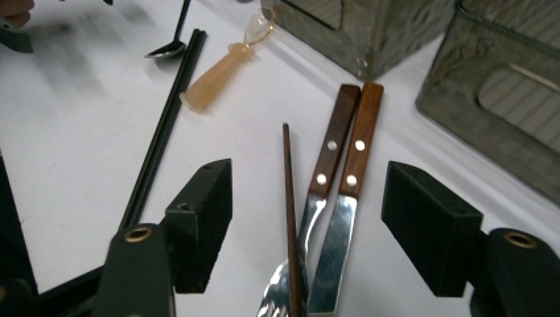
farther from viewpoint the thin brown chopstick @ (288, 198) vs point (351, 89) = point (351, 89)
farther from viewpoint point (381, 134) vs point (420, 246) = point (381, 134)
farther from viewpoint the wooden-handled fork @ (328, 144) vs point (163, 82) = point (163, 82)
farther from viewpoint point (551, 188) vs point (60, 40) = point (60, 40)
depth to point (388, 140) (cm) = 20.2
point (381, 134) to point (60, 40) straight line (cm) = 35.4
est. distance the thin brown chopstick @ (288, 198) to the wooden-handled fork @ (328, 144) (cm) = 4.6
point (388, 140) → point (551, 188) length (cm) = 9.3
